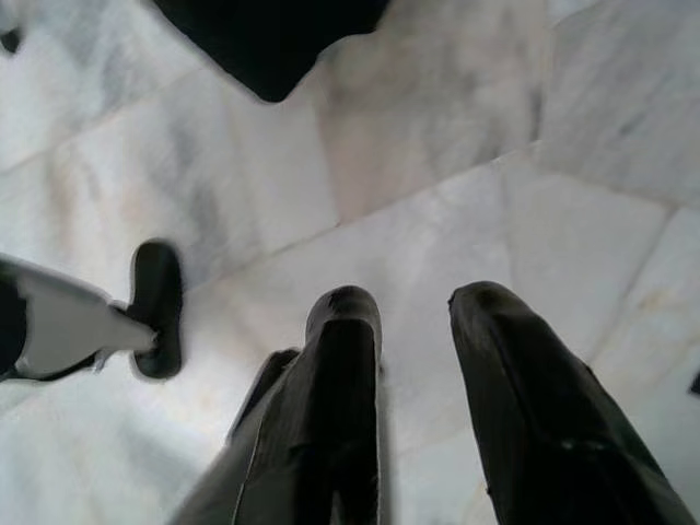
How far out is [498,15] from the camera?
0.625 m

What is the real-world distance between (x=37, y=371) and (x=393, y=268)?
1.408 feet

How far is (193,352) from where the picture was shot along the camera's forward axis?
0.657 meters

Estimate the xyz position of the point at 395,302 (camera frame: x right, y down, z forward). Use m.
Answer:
(0.068, 0.069, 0.639)

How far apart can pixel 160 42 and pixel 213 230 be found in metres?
0.289

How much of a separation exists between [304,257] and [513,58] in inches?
16.21

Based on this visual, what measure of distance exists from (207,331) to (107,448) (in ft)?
0.796

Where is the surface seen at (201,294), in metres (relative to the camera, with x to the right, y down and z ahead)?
(-0.217, 0.059, 0.654)

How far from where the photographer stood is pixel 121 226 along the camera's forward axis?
2.167ft

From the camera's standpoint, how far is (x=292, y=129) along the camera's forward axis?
0.640 meters

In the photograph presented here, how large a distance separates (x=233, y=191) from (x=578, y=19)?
0.549 meters

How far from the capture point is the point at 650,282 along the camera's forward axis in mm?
623

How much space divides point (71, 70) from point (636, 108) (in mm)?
826

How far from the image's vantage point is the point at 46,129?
2.188 feet

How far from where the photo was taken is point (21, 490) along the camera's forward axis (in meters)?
0.685

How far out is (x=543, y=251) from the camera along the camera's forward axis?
24.70 inches

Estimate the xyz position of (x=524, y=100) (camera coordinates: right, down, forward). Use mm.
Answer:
(250, -220, 625)

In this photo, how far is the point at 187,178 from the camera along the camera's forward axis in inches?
25.62
